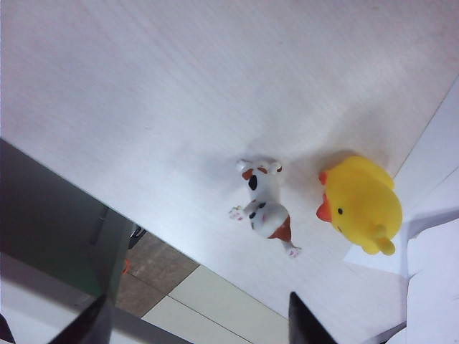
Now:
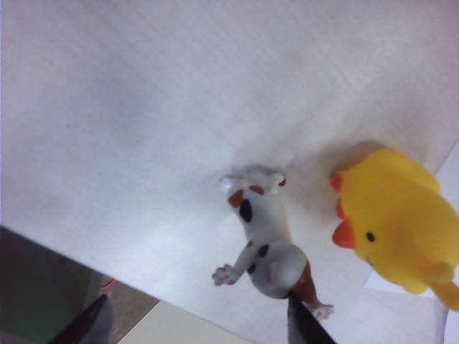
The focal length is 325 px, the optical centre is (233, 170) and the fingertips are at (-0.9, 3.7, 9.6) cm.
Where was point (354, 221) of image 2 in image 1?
[331, 202]
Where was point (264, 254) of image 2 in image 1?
[262, 207]
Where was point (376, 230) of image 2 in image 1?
[344, 206]
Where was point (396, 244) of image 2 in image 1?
[355, 215]
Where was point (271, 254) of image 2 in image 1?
[266, 207]
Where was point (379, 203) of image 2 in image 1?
[348, 190]
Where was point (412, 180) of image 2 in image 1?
[372, 176]
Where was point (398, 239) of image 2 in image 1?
[356, 211]
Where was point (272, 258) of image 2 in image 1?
[266, 209]
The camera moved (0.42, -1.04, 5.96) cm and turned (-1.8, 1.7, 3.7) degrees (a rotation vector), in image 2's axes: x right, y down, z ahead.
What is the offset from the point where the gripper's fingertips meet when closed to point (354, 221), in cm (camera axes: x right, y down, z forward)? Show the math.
In image 1: (331, 202)
Lens distortion: small
Corrected for the turn = (331, 202) rotated by (1.8, -1.7, -3.7) degrees = (322, 185)
Shift in y = 185 − 221 = -36 px
Pixels from centre = 185 − 170 = 15 px
Depth = (focal length × move down − pixels from centre × move ahead) / shift = (325 × (-1.04) − 15 × 5.96) / (-36) = (-338 − 89.4) / (-36) = -427.4 / (-36) = 11.9 cm
Right of the camera = (x − centre x) × depth / focal length = (354 − 233) × 11.9 / 325 = 4.4 cm
Down from the camera = (y − centre y) × depth / focal length = (221 − 170) × 11.9 / 325 = 1.9 cm
Offset = (right, down, depth) − fingertips = (4.4, 1.9, 11.9) − (-0.9, 3.7, 9.6) = (5.3, -1.8, 2.3) cm
Between the fingers? no
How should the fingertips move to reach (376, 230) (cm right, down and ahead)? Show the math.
In image 1: (344, 206)
Lens distortion: small
Corrected for the turn = (344, 206) rotated by (1.8, -1.7, -3.7) degrees = (335, 189)
Shift in x = 335 − 376 = -41 px
Pixels from centre = 335 − 233 = 102 px
Depth = (focal length × move right − pixels from centre × move ahead) / shift = (325 × 0.42 − 102 × 5.96) / (-41) = (136.5 − 607.92) / (-41) = -471.42 / (-41) = 11.5 cm
Right of the camera = (x − centre x) × depth / focal length = (376 − 233) × 11.5 / 325 = 5.1 cm
Down from the camera = (y − centre y) × depth / focal length = (230 − 170) × 11.5 / 325 = 2.1 cm
Offset = (right, down, depth) − fingertips = (5.1, 2.1, 11.5) − (-0.9, 3.7, 9.6) = (6.0, -1.6, 1.9) cm
Between the fingers? no
